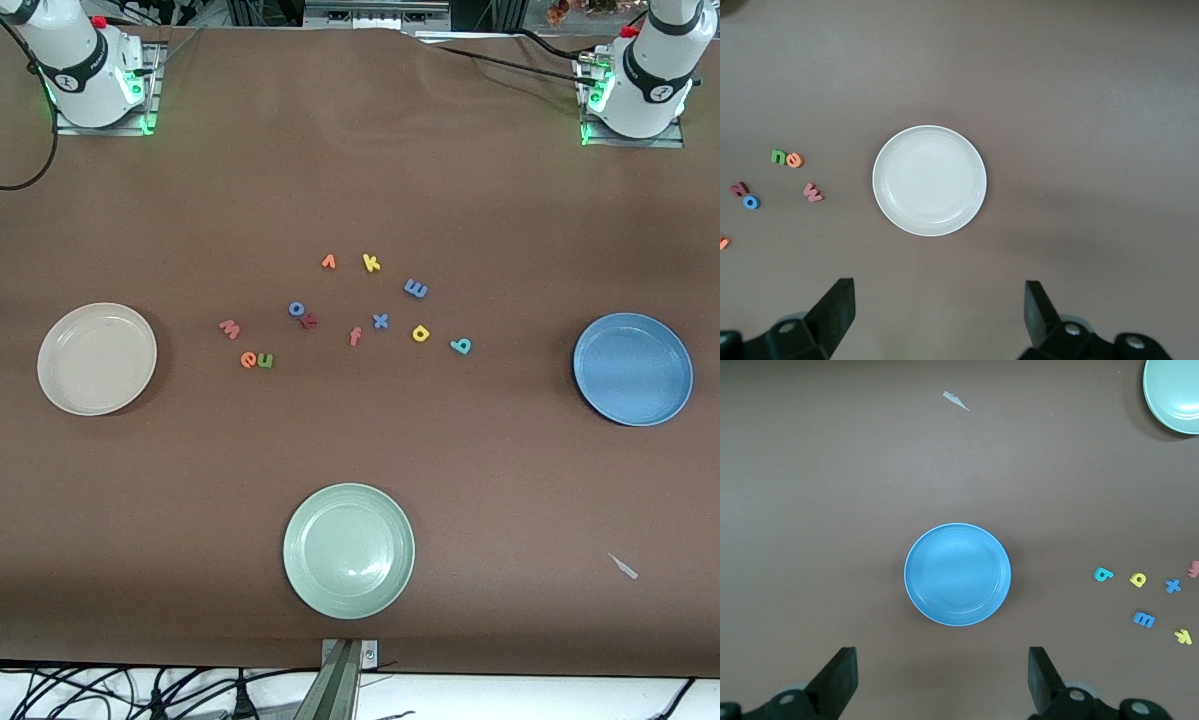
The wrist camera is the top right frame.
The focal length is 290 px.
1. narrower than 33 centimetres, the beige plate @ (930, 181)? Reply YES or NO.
YES
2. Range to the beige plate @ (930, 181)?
52.5 centimetres
